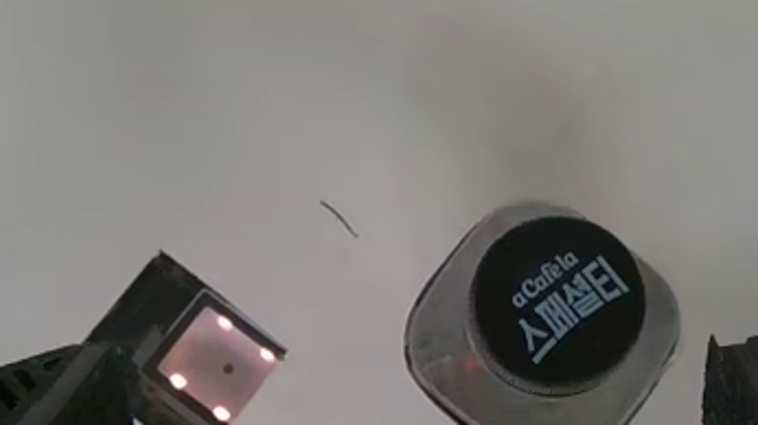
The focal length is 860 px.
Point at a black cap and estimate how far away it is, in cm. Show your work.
Location: (557, 301)
Endpoints: (558, 217), (558, 393)
Size in the image = 393 - 217 = 176 px
Physical size ≈ 3.9 cm
Distance from the camera = focal length × physical size / size in the image = 860 × 3.9 / 176 = 19.1 cm
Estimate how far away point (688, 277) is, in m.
0.356
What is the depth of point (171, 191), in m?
0.364
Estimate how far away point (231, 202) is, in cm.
36.3
